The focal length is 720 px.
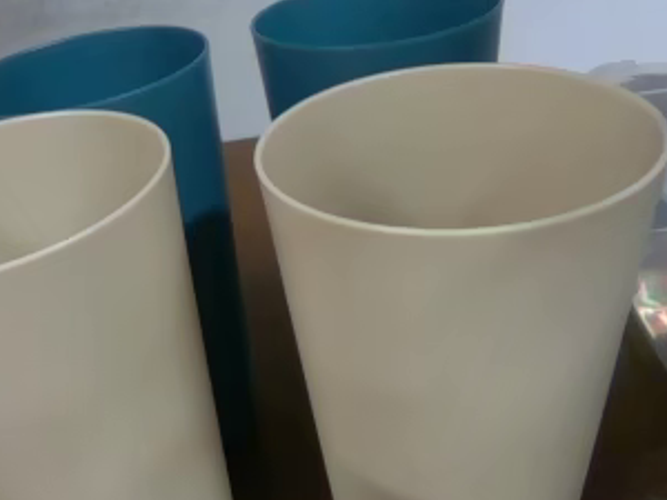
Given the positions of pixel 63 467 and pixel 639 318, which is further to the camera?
pixel 639 318

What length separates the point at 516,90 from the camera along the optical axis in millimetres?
197

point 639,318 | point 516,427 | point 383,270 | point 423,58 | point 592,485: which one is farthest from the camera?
point 639,318

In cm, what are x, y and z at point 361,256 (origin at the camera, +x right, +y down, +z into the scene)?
(0.5, 0.1, 14.0)

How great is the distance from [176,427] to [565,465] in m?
0.099

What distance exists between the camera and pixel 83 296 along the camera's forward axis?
0.484 feet

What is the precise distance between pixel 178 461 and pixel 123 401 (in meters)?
0.033

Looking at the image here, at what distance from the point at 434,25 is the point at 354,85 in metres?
0.114

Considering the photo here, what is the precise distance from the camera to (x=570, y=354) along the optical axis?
0.500 feet

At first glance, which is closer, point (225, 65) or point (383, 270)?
point (383, 270)

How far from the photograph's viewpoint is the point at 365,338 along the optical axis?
15.2cm

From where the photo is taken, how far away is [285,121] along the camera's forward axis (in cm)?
17.9

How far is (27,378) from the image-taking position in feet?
0.492

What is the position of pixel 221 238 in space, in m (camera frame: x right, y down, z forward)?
(-0.042, -0.004, 0.268)

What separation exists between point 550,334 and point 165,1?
1.472 ft

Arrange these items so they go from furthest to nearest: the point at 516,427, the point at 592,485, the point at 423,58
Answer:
the point at 592,485 → the point at 423,58 → the point at 516,427

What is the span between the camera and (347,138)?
198 mm

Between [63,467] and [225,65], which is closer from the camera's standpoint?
[63,467]

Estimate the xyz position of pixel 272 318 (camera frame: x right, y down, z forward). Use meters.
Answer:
(-0.034, 0.038, 0.391)

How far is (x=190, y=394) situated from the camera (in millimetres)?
189

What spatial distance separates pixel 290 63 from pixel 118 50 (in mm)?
81

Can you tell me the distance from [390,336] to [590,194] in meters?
0.073

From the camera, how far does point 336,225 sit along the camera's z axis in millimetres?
139
